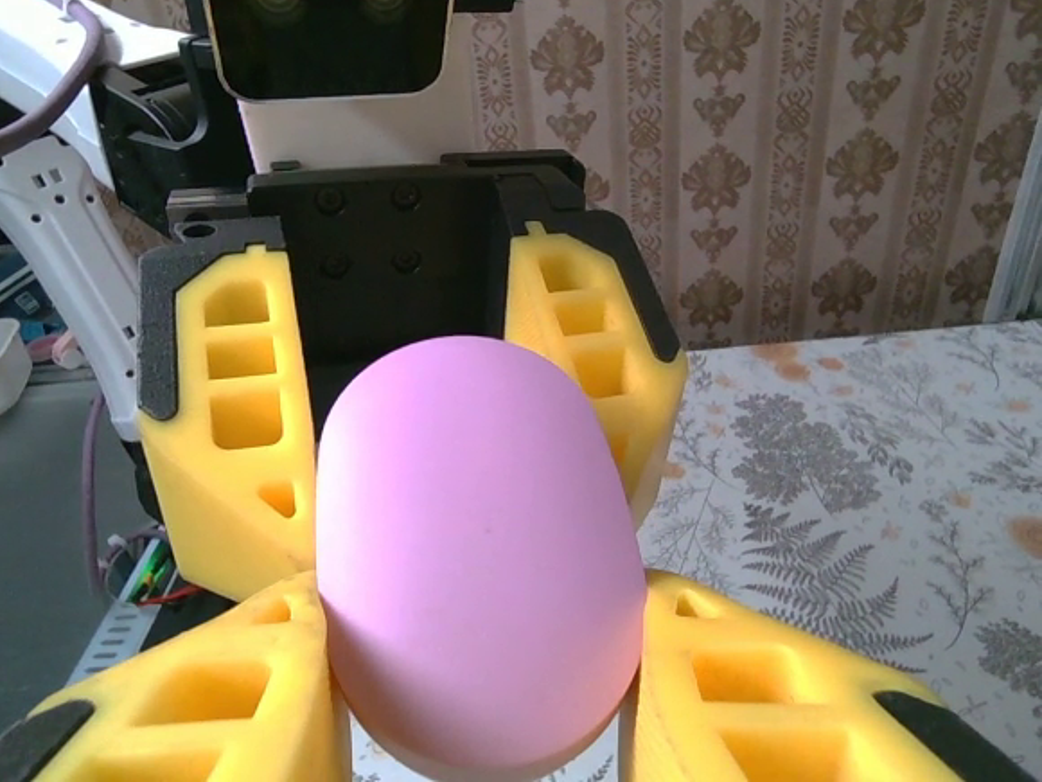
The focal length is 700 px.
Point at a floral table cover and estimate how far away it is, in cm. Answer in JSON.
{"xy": [852, 486], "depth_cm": 54.0}
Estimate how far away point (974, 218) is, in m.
0.717
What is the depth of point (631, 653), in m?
0.071
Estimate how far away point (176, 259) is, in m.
0.126
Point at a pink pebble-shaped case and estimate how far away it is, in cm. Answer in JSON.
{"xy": [480, 567], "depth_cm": 8.0}
